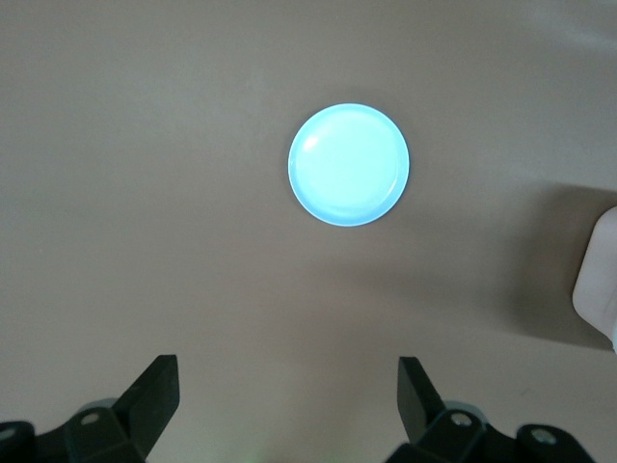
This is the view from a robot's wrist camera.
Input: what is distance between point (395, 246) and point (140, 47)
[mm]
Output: 512 millimetres
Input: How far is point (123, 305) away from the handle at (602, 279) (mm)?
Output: 767 millimetres
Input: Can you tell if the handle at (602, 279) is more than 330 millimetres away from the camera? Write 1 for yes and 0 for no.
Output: 1
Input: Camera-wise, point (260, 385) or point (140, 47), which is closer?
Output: Point (140, 47)
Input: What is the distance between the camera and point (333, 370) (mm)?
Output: 662 millimetres
